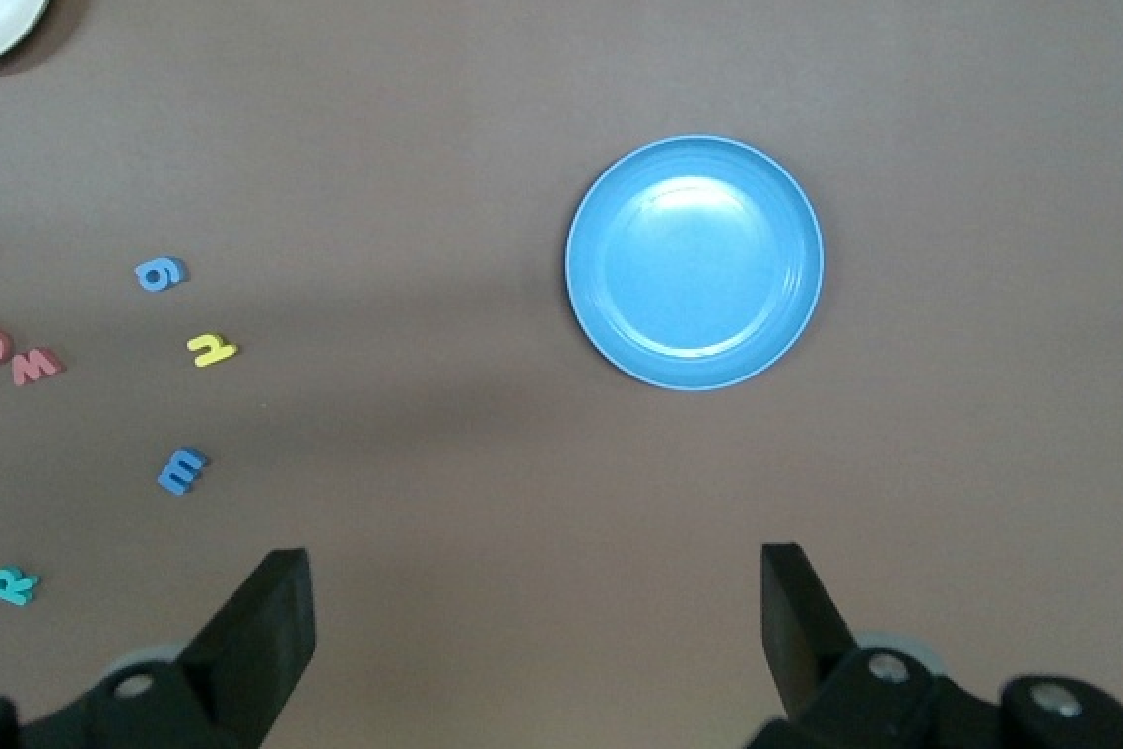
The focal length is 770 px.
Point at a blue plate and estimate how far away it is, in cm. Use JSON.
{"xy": [694, 263], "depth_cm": 60.2}
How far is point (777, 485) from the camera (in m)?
0.630
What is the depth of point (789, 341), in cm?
58.8
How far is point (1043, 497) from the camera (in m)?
0.632
